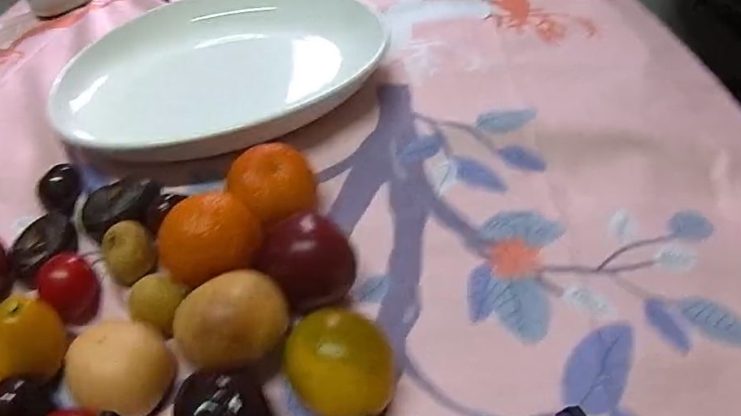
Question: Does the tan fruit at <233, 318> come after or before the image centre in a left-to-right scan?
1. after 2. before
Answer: 2.

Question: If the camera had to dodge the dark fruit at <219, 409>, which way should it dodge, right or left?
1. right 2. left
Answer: 1.

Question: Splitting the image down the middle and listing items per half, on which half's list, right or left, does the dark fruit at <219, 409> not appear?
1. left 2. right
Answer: 2.

